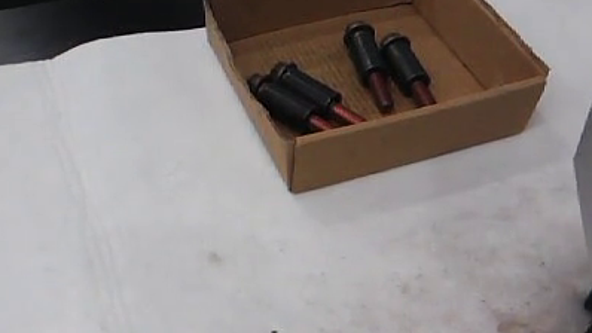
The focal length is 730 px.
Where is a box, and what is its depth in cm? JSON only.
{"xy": [420, 143], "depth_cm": 40.8}
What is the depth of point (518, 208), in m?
0.40
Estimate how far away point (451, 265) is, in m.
0.37
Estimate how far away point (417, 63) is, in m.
0.45
